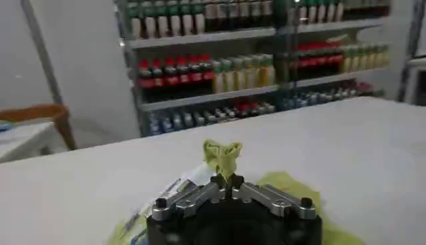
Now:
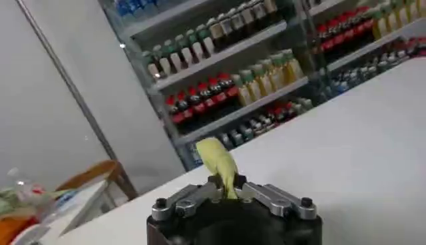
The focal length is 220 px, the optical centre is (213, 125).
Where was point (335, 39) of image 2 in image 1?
[309, 61]
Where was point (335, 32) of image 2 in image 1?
[311, 55]
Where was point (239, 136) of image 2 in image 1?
[202, 119]
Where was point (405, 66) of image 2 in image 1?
[359, 100]
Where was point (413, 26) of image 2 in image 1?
[366, 73]
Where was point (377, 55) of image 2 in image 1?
[335, 87]
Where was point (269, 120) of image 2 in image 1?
[233, 113]
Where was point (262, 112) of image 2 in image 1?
[228, 105]
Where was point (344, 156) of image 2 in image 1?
[306, 153]
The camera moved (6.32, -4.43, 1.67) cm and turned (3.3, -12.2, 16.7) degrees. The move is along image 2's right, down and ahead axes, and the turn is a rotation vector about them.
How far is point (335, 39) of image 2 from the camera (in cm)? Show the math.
In image 1: (309, 61)
Lens distortion: small
Corrected for the turn = (309, 61) rotated by (-3.3, 12.2, -16.7) degrees = (344, 34)
Shift in x = 344 - 335 = 9 px, too small to triangulate
Estimated depth ~ 137.6 cm
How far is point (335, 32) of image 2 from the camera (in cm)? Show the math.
In image 1: (311, 55)
Lens distortion: small
Corrected for the turn = (311, 55) rotated by (-3.3, 12.2, -16.7) degrees = (344, 27)
Shift in x = 344 - 335 = 9 px, too small to triangulate
Estimated depth ~ 138.4 cm
